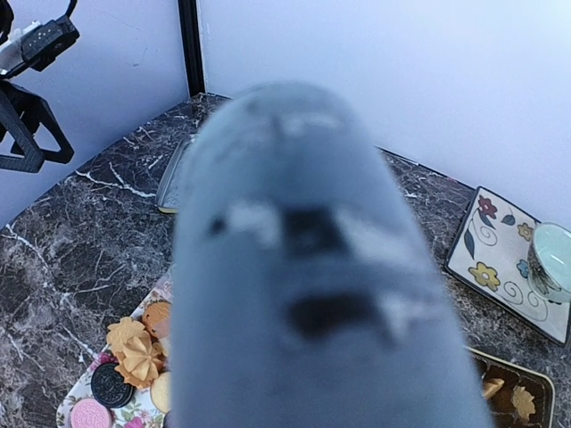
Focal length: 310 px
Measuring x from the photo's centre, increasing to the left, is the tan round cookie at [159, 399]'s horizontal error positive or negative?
positive

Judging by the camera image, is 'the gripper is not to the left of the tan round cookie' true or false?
true

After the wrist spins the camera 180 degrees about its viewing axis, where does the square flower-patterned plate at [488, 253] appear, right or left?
left

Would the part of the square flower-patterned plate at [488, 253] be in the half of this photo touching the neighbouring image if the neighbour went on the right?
yes

